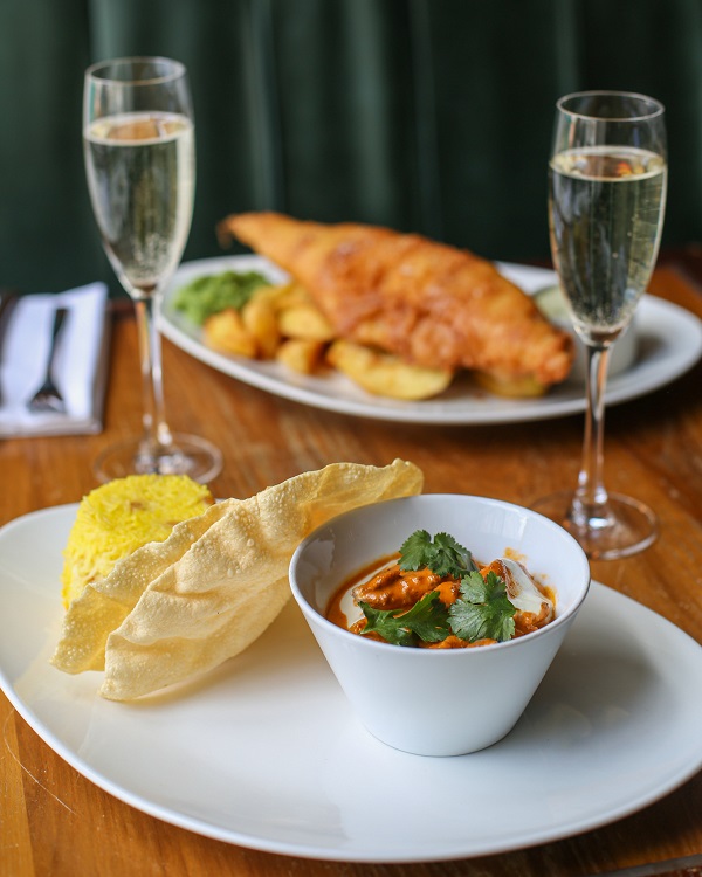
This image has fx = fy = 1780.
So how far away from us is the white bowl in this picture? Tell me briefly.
I'd say 67.9 cm.
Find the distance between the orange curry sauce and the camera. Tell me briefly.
Looks like 72.5 cm.
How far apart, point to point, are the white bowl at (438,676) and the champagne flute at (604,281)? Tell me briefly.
Roughly 28.1 cm in a straight line.
